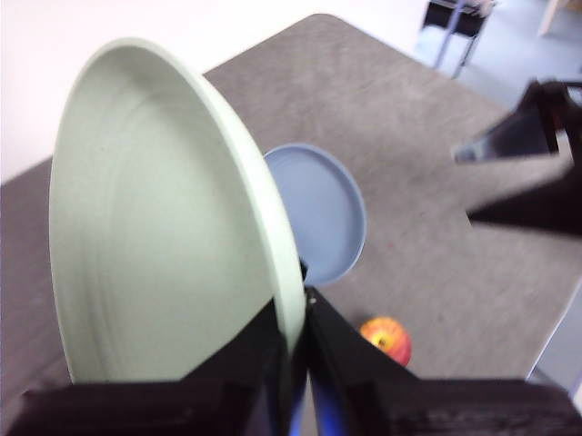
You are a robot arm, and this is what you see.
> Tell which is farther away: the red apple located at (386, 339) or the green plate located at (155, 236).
The red apple
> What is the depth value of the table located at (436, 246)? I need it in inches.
26.4 inches
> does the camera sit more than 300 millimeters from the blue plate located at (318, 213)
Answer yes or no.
Yes
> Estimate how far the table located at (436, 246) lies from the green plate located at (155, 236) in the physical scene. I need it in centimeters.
56.4 centimeters
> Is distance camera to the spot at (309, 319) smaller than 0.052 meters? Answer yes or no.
No
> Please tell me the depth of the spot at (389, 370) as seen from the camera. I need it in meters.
0.083 meters
